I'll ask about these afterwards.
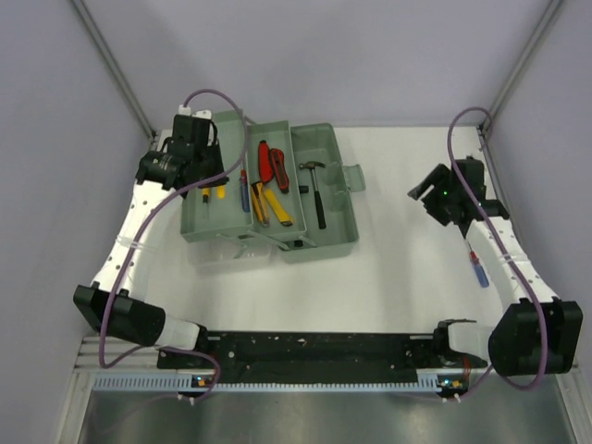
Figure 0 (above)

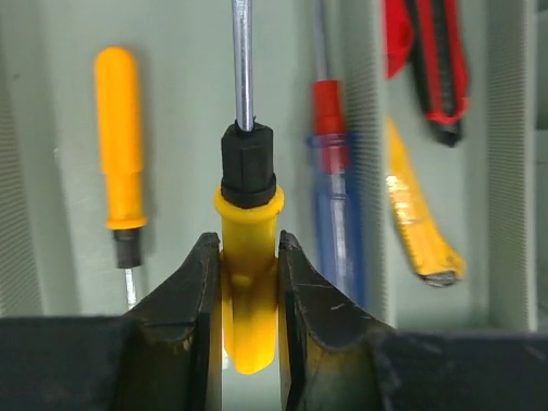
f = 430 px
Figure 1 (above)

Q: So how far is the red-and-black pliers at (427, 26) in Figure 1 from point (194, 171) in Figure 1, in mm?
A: 171 mm.
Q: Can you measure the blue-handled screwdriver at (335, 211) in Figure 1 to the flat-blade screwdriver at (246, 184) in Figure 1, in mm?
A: 101 mm.
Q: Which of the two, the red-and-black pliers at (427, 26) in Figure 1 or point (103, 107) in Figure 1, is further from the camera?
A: The red-and-black pliers at (427, 26) in Figure 1.
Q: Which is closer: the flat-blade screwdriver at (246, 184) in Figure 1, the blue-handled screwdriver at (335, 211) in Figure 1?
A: The flat-blade screwdriver.
